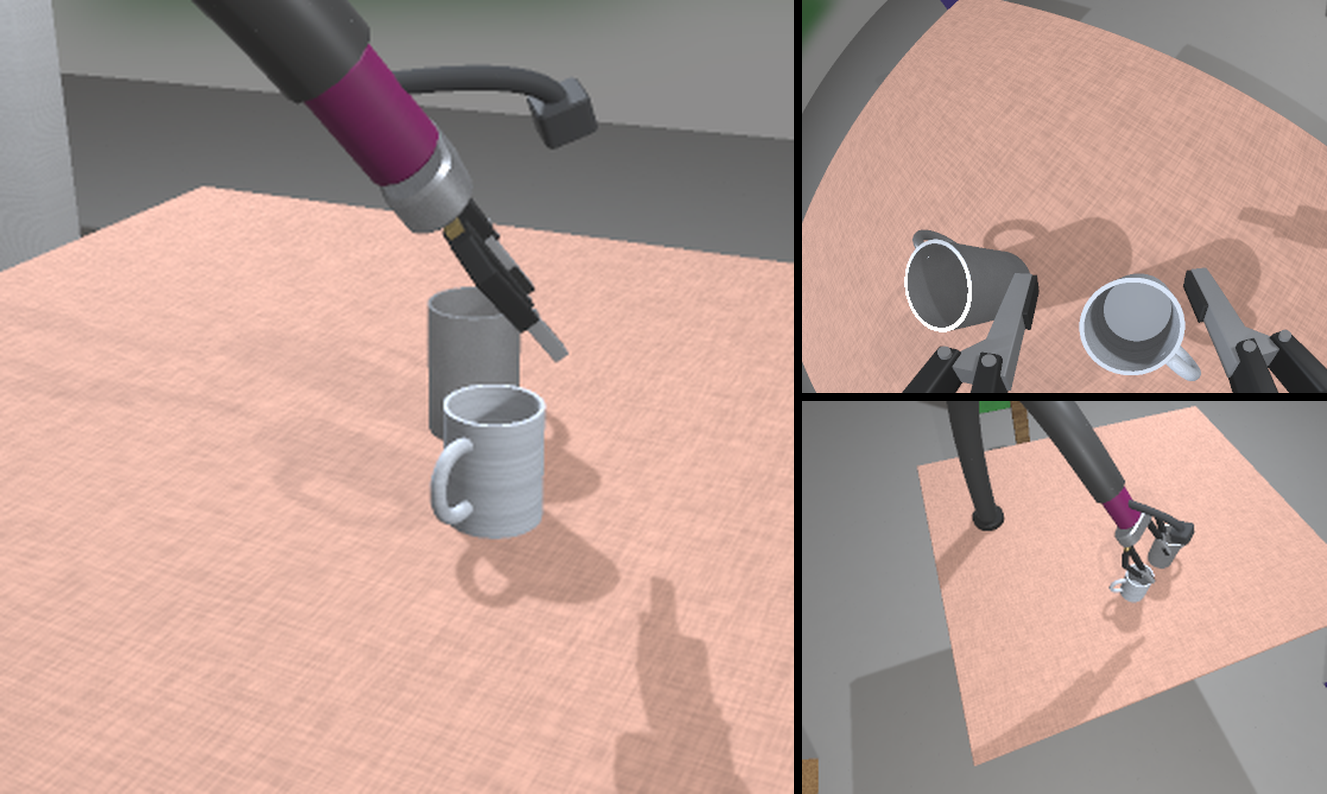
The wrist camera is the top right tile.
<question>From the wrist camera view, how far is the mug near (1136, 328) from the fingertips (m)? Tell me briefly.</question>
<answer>Estimated at 0.138 meters.</answer>
